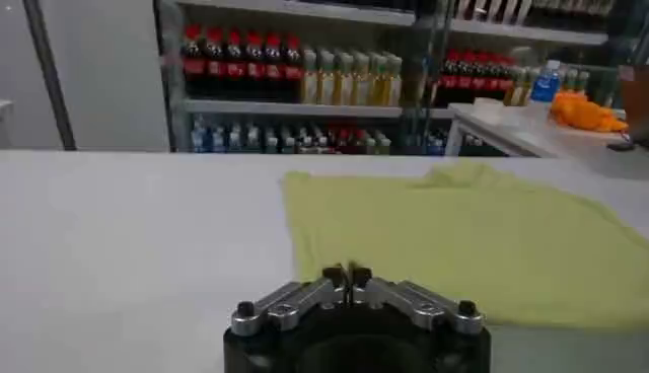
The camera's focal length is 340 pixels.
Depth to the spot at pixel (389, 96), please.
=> About 139.6 cm
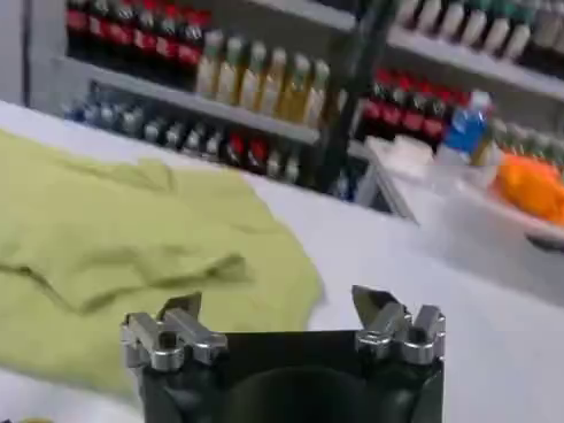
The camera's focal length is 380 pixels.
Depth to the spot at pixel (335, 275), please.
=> About 39.7 cm
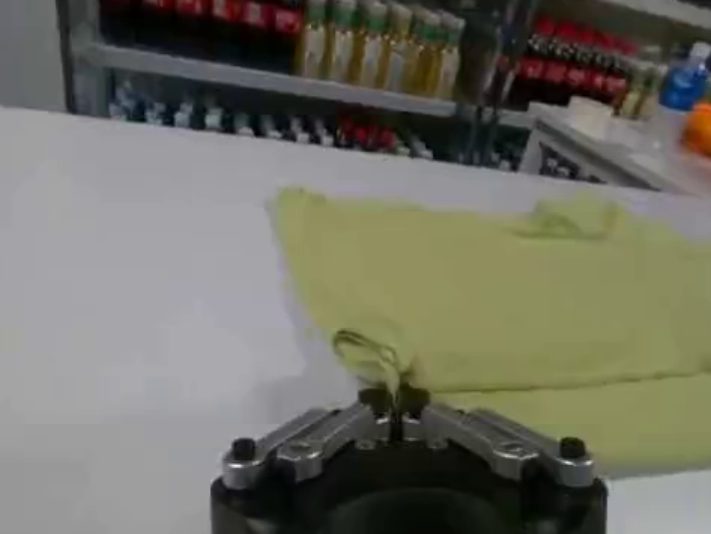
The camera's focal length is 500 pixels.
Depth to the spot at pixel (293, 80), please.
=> About 118.0 cm
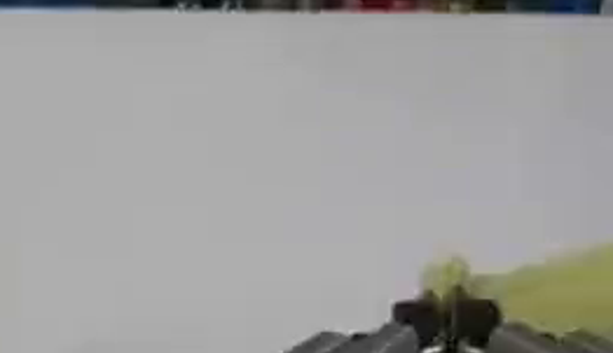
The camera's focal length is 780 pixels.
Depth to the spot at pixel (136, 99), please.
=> About 47.3 cm
